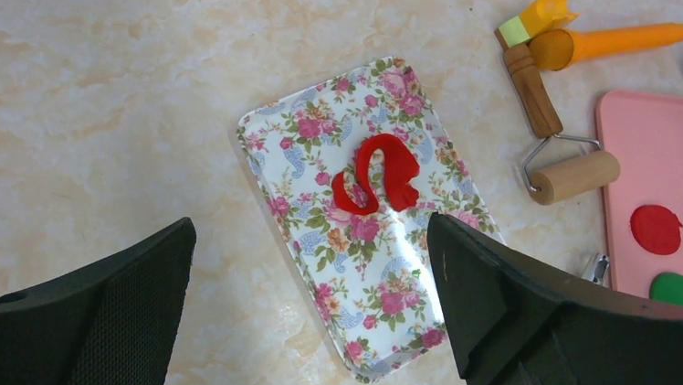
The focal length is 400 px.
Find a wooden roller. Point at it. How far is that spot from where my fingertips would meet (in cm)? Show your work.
Where the fingertips would meet: pixel (316, 225), depth ≈ 14.9 cm
Wooden roller: pixel (585, 173), depth ≈ 43.1 cm
Forward = object depth - fingertip depth = 43.1 - 14.9 = 28.2 cm
Right of the fingertips ≈ 29.6 cm
Down from the fingertips ≈ -2.0 cm
Distance = √(forward² + right² + down²) = √(28.2² + 29.6² + (-2.0)²) = 40.9 cm
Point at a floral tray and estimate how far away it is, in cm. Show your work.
Position in the image: (360, 255)
Opposite edges: (315, 86), (442, 341)
Apparent size = √((442 - 315)² + (341 - 86)²) = 285 px
True size ≈ 30.2 cm
Depth = focal length × true size / apparent size = 400 × 30.2 / 285 = 42.4 cm
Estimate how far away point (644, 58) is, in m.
0.526
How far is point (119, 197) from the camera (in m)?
0.390
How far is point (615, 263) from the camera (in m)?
0.450
